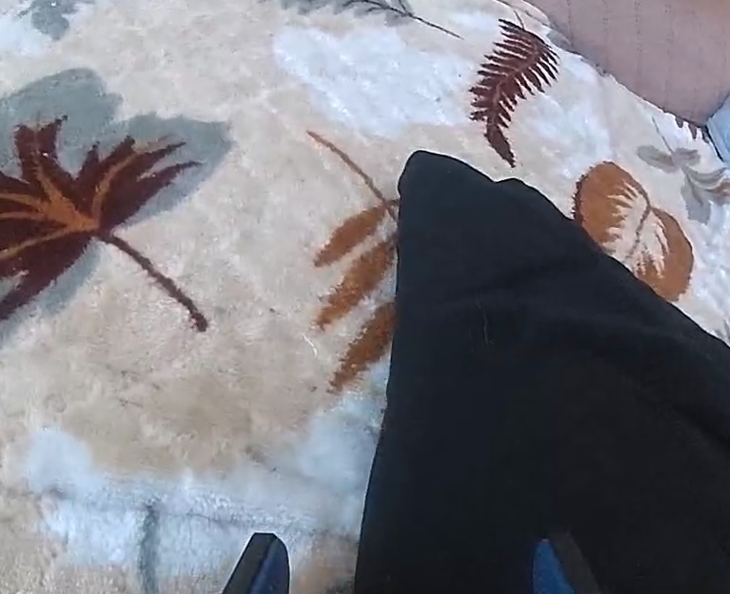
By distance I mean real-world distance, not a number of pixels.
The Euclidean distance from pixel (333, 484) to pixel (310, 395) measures 2.7 centimeters.
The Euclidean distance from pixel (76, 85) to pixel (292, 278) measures 11.2 centimeters.
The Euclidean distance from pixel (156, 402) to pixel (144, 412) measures 0.4 centimeters.
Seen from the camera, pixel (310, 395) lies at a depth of 16.5 centimeters.
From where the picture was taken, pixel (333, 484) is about 15.2 centimeters away.
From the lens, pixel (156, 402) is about 14.0 centimeters away.
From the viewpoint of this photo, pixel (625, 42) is 50.6 centimeters away.
